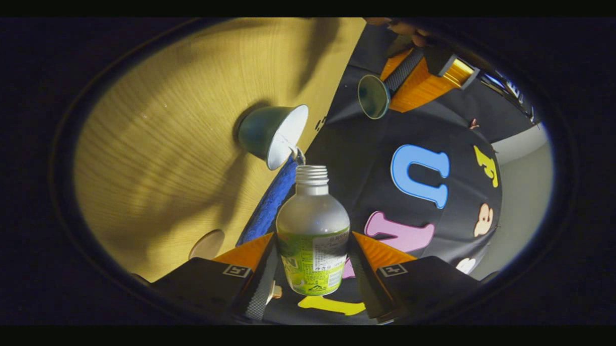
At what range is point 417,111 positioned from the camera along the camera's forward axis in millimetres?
613

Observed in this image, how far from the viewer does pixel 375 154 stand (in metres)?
0.57

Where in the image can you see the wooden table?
(156,141)

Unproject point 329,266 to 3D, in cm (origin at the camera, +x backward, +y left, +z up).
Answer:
(-12.4, -2.0, -9.8)

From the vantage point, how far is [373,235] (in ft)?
1.57

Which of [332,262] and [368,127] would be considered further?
[368,127]

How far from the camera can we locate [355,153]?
599 millimetres

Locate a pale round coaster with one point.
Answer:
[208,244]

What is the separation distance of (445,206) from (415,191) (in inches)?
6.91

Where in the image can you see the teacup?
(273,136)

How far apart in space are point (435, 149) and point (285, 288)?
2.942ft

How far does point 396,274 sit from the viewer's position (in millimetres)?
62

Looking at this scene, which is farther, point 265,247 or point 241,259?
point 265,247

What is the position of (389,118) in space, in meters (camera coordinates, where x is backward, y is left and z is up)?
(-0.573, -0.336, 0.257)

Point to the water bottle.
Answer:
(312,232)

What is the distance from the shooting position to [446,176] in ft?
1.60

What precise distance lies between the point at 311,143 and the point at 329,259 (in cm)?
56.7

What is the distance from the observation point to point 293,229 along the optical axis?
116 mm

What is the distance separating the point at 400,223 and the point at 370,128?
416 mm

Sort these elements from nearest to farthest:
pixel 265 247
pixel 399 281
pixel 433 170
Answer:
1. pixel 399 281
2. pixel 265 247
3. pixel 433 170

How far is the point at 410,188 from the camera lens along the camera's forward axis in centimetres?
51.0
